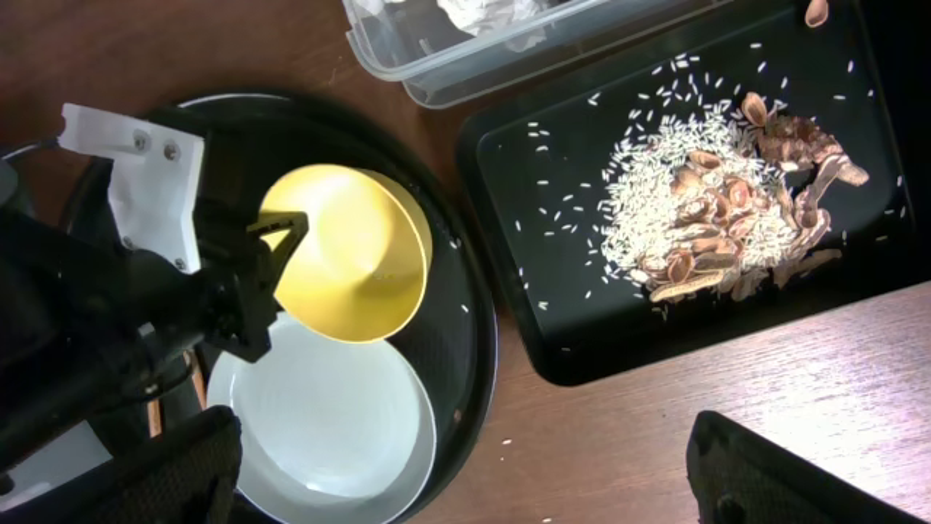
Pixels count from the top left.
Measure the sideways offset of the bins at pixel (698,313) from the jaws. Give it in centimetres. Format: JSON Positive means left.
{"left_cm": -16.2}
How much does the wrist need to advance for the fingertips to be even with the bins at pixel (698,313)? Give it in centimetres. Format: JSON
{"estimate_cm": 20.8}
